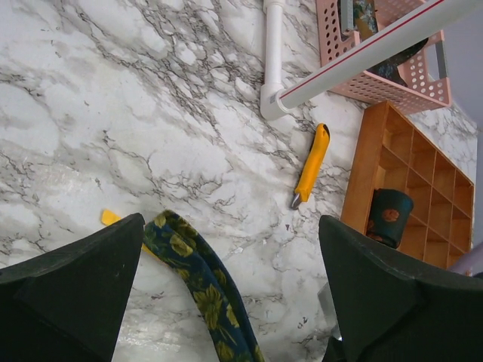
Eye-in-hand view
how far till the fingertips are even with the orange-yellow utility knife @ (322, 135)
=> 27.0cm or so.
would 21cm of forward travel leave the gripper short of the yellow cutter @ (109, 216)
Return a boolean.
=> False
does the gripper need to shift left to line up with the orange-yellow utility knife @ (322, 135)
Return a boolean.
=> False
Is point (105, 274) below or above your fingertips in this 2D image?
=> In the 2D image, point (105, 274) is below the fingertips.
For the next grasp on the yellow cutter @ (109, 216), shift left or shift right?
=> The answer is left.
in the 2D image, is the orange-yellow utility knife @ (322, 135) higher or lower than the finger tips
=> The orange-yellow utility knife @ (322, 135) is higher in the 2D image.
